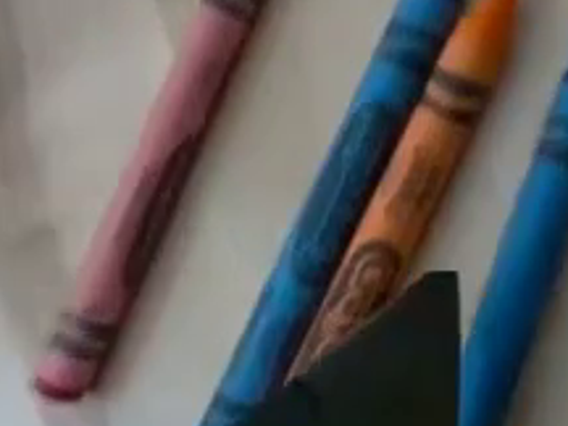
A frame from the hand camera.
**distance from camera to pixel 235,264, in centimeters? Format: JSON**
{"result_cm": 14.3}

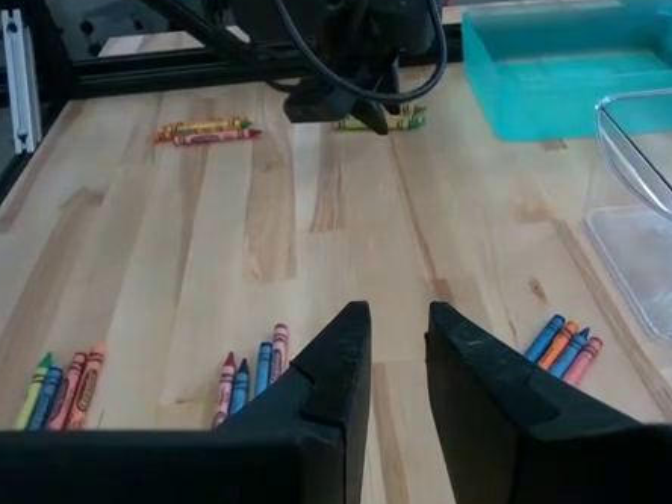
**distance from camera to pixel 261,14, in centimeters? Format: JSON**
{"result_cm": 31.0}

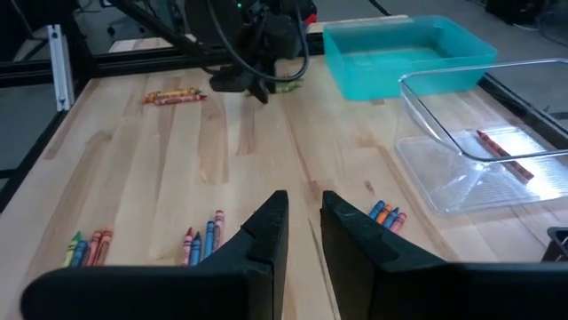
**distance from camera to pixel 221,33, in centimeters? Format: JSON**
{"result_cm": 31.1}

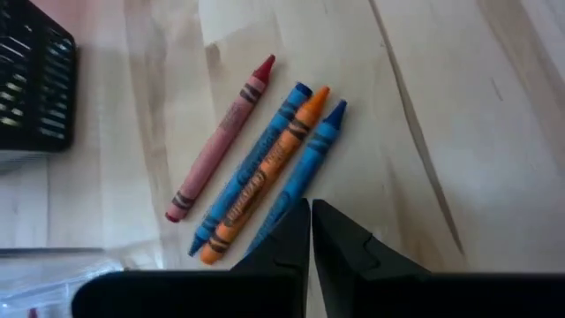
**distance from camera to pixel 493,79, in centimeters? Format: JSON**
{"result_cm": 9.8}

